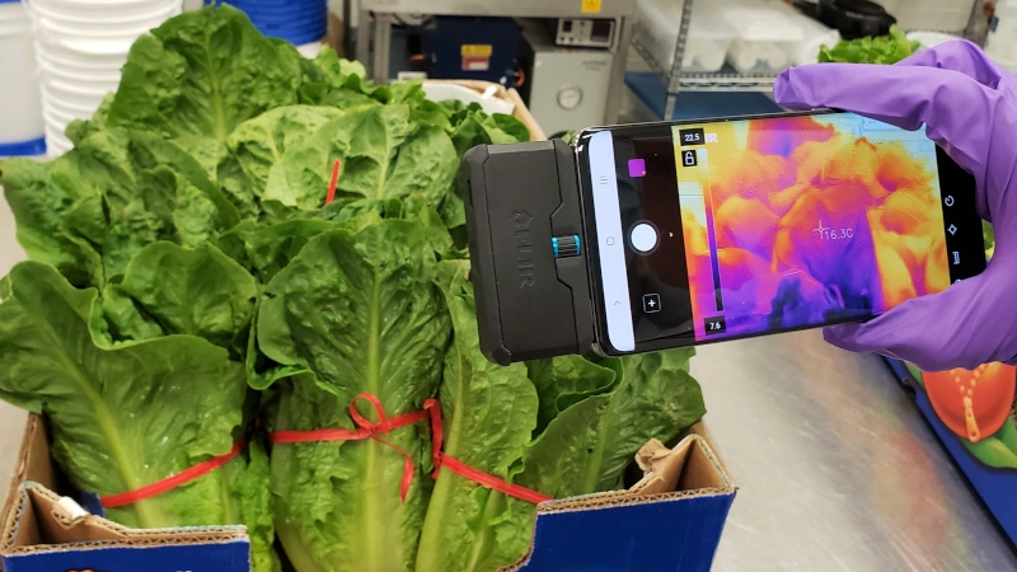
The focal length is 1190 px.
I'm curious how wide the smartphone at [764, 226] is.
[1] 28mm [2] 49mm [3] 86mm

3

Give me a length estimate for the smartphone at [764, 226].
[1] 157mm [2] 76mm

1

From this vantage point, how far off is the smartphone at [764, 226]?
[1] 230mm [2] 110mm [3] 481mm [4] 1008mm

3

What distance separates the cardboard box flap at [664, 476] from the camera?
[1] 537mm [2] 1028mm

1

